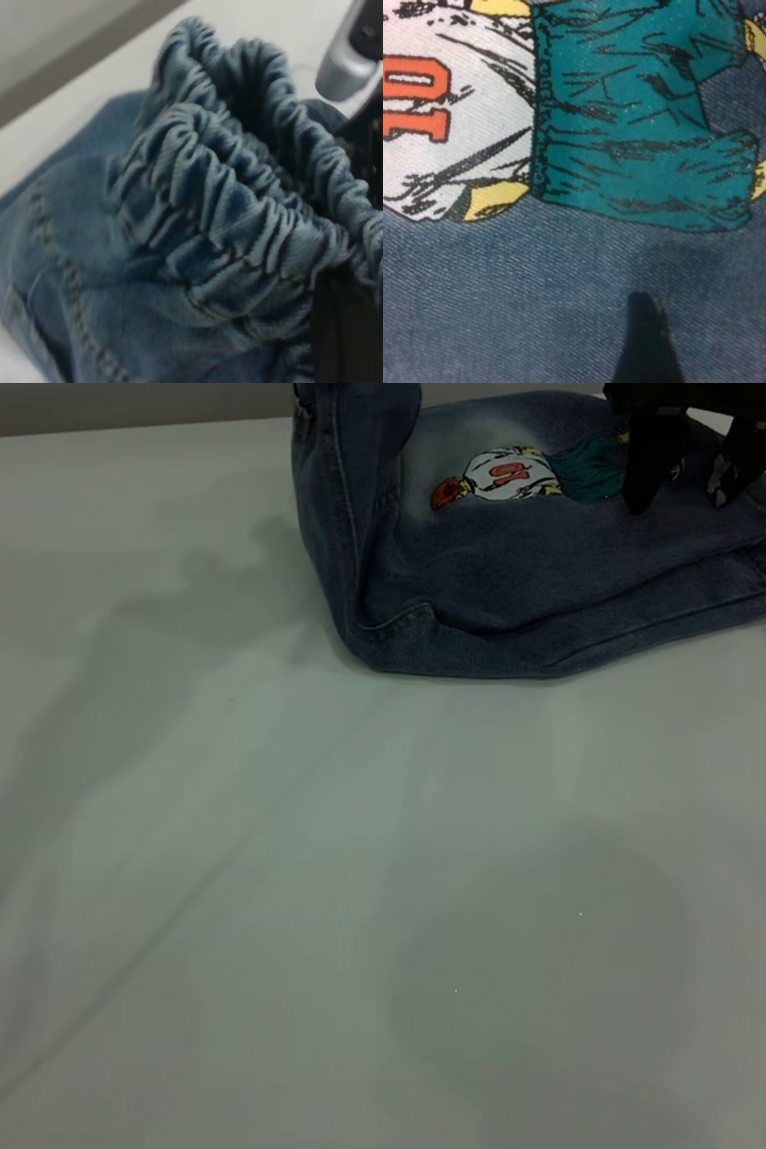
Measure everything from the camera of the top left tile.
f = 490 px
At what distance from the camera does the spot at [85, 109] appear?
It's 37.3 cm away.
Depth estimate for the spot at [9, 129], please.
Approximately 35.0 cm.
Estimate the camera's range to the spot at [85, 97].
Around 37.7 cm.
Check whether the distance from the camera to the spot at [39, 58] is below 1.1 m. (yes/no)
yes
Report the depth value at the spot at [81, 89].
Roughly 38.0 cm from the viewpoint.
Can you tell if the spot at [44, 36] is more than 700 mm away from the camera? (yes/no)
no
